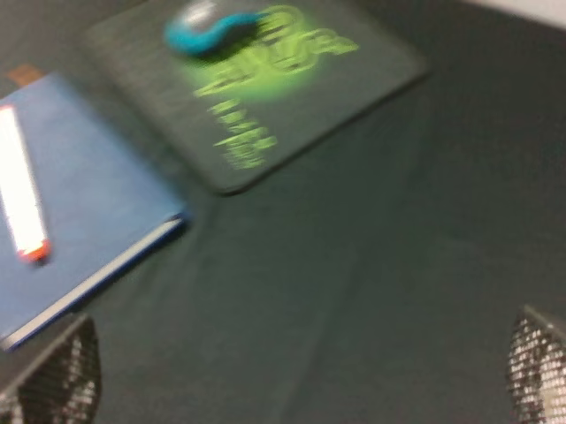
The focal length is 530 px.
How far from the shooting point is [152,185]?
0.439m

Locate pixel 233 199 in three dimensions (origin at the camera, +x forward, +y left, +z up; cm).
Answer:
(44.3, 3.9, 1.3)

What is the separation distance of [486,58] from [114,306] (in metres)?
0.414

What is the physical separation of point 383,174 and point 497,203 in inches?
3.66

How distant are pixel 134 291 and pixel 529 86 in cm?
40.0

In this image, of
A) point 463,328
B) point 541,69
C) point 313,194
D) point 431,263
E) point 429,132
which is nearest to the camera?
point 463,328

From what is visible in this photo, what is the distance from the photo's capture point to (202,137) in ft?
1.576

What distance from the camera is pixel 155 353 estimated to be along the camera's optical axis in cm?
37.0

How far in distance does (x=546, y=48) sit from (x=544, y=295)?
27.8 cm

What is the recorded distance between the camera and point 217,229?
0.426m

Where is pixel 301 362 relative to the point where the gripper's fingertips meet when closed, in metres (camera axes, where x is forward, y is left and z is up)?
(0.243, -0.009, -0.069)

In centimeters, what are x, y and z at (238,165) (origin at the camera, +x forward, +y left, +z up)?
(46.0, 3.7, 4.3)

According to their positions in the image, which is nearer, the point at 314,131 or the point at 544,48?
the point at 314,131

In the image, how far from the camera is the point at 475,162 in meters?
0.456

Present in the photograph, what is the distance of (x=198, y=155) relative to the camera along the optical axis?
469 millimetres

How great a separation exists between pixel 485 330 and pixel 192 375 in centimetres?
20.4

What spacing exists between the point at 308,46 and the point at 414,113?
0.433ft

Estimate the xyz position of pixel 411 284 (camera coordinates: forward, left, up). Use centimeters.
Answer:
(39.4, -9.6, -5.1)

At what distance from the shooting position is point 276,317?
38.2cm

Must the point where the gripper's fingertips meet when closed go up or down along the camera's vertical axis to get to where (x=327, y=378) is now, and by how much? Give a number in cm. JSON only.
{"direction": "down", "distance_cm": 7.8}

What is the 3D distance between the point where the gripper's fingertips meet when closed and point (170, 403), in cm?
26.1

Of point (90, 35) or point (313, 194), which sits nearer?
point (313, 194)

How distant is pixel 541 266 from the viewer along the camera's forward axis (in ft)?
1.311

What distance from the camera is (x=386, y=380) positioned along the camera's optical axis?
0.355 meters

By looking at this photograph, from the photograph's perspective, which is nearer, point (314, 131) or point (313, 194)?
point (313, 194)

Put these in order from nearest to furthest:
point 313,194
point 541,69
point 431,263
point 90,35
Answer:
point 431,263
point 313,194
point 541,69
point 90,35

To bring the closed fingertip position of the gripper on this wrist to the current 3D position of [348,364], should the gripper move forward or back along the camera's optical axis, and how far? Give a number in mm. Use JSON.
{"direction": "forward", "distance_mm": 242}
